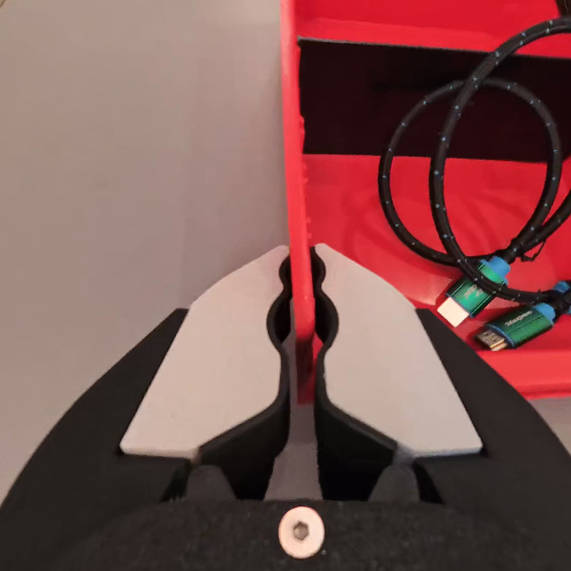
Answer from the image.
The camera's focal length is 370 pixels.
1. camera distance: point (233, 166) less than the black divider at (343, 95)? True or false?
False
2. Does point (335, 248) lie beyond 100 mm of the camera? True or false?
True
3. Report the depth value at point (300, 46).
About 160 mm
4. How do point (303, 399) and point (493, 289) compare, which is closer to the camera?
Point (303, 399)
5. Depth estimate for point (511, 203), please.
About 226 mm
6. What is the depth value of point (483, 203)?
About 224 mm
7. Straight-line distance, point (511, 203) to the black divider at (343, 95)?
About 130 mm
